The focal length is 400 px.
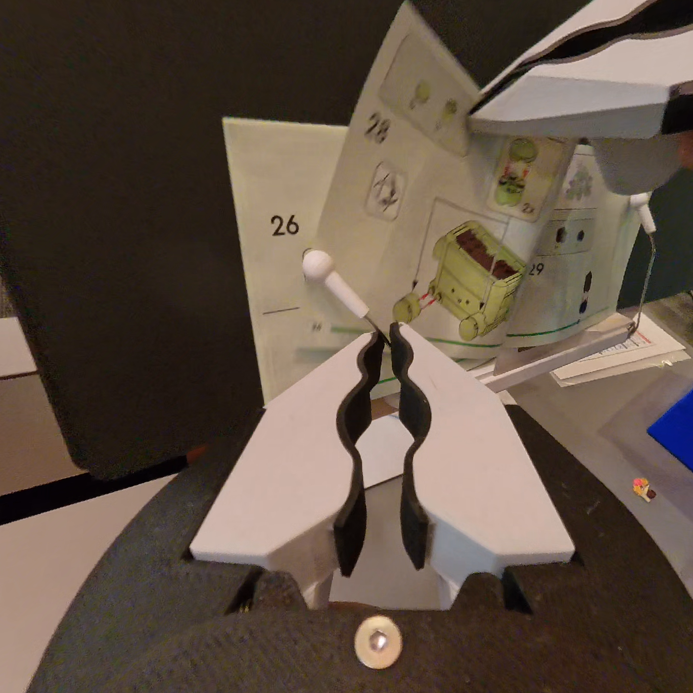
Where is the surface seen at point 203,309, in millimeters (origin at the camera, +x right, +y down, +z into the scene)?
(-42, -10, 127)

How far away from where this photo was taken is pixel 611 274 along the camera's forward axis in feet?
0.82

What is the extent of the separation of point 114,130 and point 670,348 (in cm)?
67.9

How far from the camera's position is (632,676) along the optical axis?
0.04m

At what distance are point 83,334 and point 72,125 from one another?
0.05m

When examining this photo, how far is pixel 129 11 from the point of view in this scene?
0.330 ft

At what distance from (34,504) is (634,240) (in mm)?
415

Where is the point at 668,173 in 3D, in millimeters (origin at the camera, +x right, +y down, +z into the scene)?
(122, -65, 142)

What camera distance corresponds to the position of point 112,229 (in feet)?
0.36

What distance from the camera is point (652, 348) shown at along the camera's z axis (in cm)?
52.1

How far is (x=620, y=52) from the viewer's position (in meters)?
0.12

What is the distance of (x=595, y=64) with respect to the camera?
4.69 inches

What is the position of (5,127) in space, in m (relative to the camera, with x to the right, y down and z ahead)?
(-0.071, -0.046, 0.096)

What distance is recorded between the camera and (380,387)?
0.17m

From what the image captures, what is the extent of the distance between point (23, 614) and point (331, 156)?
0.27m

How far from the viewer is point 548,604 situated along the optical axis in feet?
0.17

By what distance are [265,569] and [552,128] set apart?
154 millimetres

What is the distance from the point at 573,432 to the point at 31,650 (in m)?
0.43
